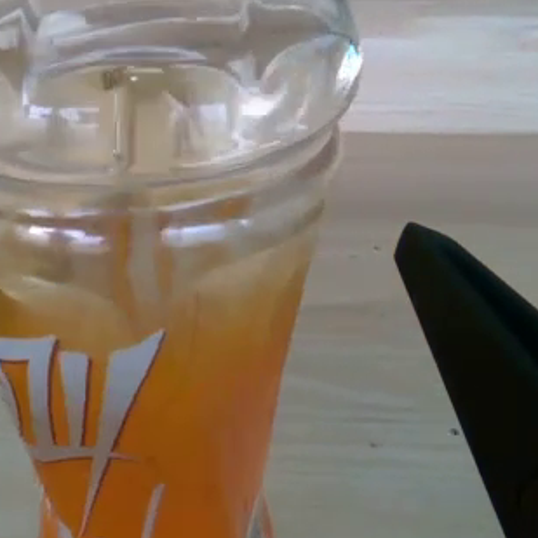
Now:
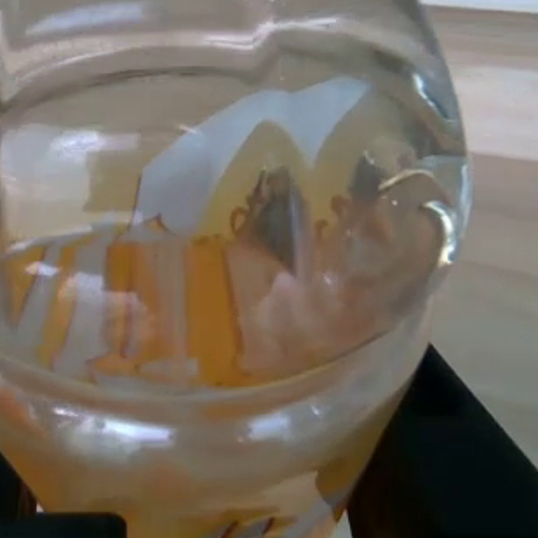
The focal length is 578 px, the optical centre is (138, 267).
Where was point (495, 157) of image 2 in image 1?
[465, 138]
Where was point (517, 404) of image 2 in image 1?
out of view
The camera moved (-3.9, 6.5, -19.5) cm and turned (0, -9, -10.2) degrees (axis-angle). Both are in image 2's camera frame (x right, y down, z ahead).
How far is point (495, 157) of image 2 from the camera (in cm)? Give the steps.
In image 1: (465, 138)
Lens distortion: small
Corrected for the turn = (465, 138) rotated by (0, 9, 10.2) degrees = (618, 199)
Shift in x = 618 − 495 = 123 px
Pixels from centre = 618 − 138 = 480 px
Depth = (focal length × move right − pixels from centre × move ahead) ÷ shift = (578 × (-3.9) − 480 × (-19.5)) ÷ 123 = (-2254.2 − (-9360)) ÷ 123 = 7105.8 ÷ 123 = 57.8 cm
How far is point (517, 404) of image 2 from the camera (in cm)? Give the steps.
In image 1: out of view, so can't triangulate
Estimated depth ≈ 34.1 cm
